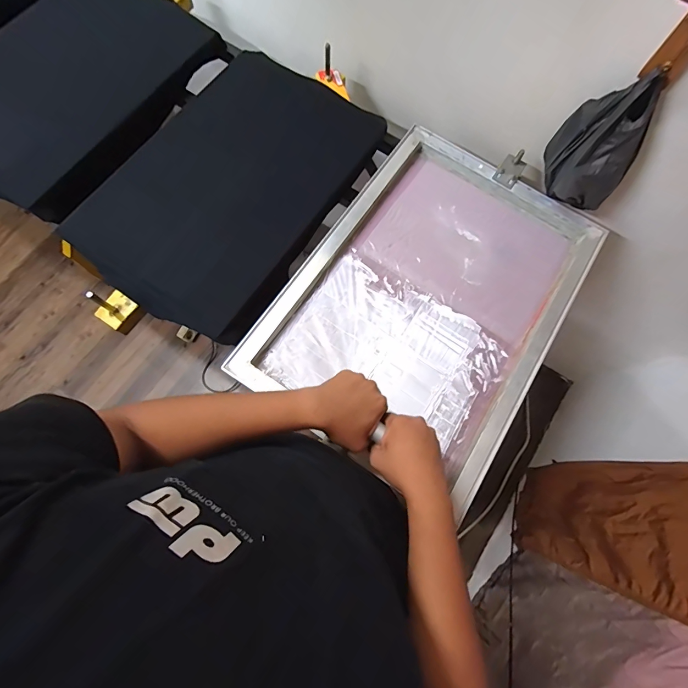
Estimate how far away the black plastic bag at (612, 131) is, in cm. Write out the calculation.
Endpoints: (657, 69), (567, 204)
Actual size ≈ 30.0 cm
Size in the image = √((657 − 567)² + (204 − 69)²) = 162 px
Focal length ≈ 370 px
Depth = focal length × actual size / size in the image = 370 × 30.0 / 162 = 68.5 cm
